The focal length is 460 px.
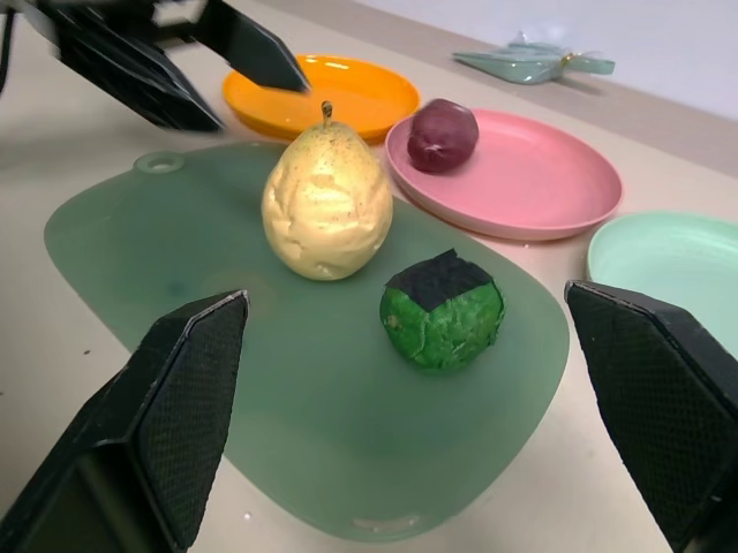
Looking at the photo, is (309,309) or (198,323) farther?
(309,309)

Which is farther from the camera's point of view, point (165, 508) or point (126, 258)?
point (126, 258)

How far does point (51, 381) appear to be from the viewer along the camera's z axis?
20.4cm

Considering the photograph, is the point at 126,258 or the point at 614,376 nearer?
the point at 614,376

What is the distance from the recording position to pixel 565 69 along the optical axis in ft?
2.004

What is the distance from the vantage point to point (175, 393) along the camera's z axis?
6.5 centimetres

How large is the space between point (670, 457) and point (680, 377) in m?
0.013

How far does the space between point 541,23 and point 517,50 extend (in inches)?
2.82

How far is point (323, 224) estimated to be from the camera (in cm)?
22.3

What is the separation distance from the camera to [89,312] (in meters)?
0.235

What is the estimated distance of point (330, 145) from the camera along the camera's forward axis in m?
0.222

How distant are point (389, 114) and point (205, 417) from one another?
0.423 metres

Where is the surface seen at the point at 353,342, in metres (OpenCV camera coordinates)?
(-0.006, 0.035, 0.236)

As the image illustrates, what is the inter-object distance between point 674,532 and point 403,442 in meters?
0.138

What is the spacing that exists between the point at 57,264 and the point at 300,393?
0.541 feet

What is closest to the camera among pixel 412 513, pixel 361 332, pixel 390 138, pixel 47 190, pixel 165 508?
pixel 165 508

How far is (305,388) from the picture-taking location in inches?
8.37

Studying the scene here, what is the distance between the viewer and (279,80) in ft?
0.851

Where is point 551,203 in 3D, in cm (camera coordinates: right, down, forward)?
(14.6, -5.7, 35.6)

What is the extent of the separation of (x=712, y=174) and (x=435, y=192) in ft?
0.998

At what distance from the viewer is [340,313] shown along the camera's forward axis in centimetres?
24.9

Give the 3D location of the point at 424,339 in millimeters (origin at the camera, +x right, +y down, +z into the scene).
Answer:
(26, 28, 199)

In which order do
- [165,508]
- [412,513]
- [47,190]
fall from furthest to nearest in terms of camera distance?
1. [47,190]
2. [412,513]
3. [165,508]
